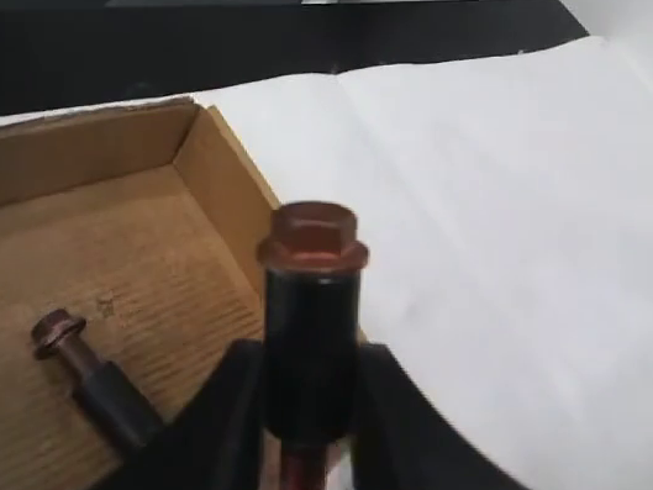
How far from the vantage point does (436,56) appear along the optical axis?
0.475 m

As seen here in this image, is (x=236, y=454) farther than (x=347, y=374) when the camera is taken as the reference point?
No

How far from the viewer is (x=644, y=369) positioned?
379 mm

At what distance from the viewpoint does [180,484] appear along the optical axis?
7.0 centimetres

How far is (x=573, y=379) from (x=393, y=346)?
0.115 meters

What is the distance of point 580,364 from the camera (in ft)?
1.168

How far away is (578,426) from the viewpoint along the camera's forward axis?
0.329m

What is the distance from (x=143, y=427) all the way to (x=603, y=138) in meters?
0.449

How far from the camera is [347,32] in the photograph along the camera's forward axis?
17.25 inches

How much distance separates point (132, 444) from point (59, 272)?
0.256 ft

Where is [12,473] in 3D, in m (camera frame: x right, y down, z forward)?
(-0.102, 0.074, 0.199)

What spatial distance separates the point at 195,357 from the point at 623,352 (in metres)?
0.266

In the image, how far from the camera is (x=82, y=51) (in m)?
0.314

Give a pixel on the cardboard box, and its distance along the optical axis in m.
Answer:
(54, 274), 0.241 m

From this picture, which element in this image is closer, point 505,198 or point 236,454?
point 236,454

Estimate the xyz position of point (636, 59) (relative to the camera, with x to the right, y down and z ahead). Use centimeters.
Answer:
(31.0, -18.6, 62.3)

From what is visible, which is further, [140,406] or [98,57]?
[98,57]

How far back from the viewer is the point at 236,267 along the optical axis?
281mm
